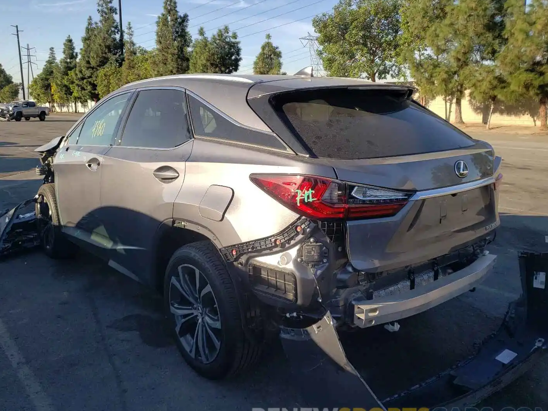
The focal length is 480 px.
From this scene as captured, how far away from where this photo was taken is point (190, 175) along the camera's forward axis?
3.08 meters

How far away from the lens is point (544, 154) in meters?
15.6

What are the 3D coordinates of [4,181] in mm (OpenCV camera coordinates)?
(-6134, -540, 10799)

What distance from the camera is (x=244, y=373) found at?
3.24 metres

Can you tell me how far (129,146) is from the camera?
3841 mm

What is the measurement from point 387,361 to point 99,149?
2.95 m

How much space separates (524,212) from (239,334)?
627 centimetres

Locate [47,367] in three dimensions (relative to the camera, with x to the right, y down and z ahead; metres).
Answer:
(-1.59, 1.13, 3.33)

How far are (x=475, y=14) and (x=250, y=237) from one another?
96.5 ft

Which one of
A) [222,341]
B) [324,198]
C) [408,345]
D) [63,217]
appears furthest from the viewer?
[63,217]

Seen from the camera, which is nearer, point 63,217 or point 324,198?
point 324,198

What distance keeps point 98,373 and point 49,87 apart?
82.3m

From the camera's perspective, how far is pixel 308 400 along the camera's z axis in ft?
8.36

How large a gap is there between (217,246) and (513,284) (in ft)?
10.7

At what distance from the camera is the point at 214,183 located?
290cm

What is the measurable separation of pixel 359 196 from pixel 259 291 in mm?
749

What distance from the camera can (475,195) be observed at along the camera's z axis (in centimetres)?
304

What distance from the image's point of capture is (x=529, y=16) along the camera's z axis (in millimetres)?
25187

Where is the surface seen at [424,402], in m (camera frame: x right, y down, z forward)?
(0.79, 1.03, 2.55)

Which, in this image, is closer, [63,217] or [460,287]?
[460,287]

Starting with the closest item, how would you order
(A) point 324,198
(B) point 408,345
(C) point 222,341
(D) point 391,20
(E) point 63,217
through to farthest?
(A) point 324,198 < (C) point 222,341 < (B) point 408,345 < (E) point 63,217 < (D) point 391,20

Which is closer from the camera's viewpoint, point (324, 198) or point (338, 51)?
point (324, 198)

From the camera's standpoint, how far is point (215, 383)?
3.14 m
